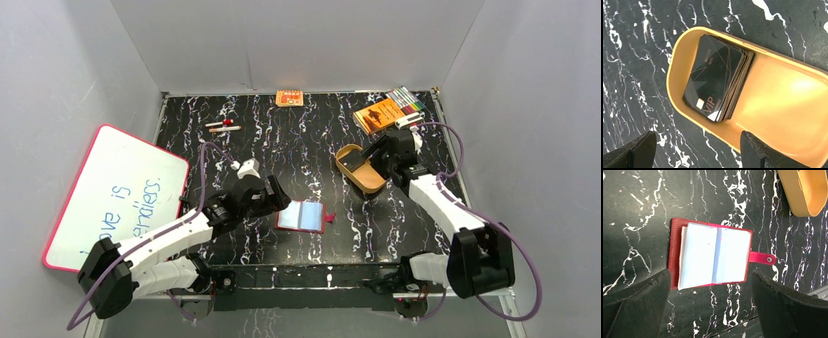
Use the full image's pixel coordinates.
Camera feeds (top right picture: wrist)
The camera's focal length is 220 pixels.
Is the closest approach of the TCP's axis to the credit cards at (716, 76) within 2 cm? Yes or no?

no

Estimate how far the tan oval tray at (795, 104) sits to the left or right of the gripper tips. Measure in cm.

right 9.6 cm

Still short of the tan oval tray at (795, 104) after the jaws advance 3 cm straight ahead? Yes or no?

yes

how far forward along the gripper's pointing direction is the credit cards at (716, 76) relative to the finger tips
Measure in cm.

about 9.5 cm

